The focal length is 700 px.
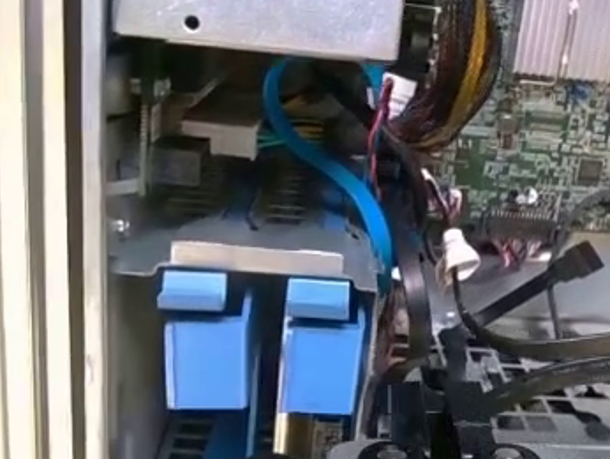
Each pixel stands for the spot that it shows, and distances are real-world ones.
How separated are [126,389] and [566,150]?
20.9cm

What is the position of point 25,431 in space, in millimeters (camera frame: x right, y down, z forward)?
(-144, 104, 383)

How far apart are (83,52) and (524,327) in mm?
267

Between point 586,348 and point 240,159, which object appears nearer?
point 586,348

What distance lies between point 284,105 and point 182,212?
56 millimetres

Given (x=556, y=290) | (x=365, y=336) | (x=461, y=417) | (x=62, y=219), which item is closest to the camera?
(x=461, y=417)

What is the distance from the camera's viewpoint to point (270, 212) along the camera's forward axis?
0.709 ft

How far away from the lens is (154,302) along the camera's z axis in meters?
0.231

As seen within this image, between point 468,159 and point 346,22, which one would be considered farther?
point 468,159

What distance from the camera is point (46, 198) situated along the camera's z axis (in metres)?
0.340

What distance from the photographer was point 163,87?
0.185m

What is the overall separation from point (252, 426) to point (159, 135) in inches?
4.18

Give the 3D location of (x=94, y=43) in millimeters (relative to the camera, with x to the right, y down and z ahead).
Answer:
(-44, -39, 150)

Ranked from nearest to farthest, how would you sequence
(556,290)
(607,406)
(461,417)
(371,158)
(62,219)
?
(461,417)
(62,219)
(371,158)
(607,406)
(556,290)

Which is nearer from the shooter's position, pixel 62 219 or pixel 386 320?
pixel 62 219

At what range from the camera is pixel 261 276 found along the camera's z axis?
19.7cm

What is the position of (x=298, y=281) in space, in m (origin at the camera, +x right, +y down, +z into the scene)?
(-0.001, 0.013, 0.184)

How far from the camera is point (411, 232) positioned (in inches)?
9.04

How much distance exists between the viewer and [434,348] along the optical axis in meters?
0.241

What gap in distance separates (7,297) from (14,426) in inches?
2.88

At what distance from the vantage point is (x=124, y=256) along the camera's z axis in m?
0.187

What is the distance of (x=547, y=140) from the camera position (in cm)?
30.2

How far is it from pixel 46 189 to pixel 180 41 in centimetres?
20.8
